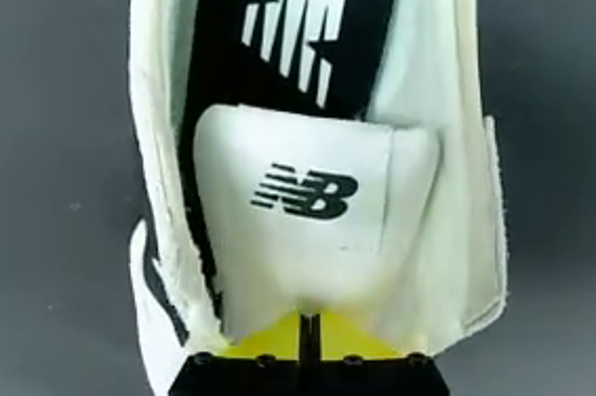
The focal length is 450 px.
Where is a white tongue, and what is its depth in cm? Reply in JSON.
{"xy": [312, 199], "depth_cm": 10.7}
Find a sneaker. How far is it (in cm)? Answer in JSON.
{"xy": [316, 140], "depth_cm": 10.5}
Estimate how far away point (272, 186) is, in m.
0.108
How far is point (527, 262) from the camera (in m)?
0.206
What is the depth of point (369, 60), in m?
0.135
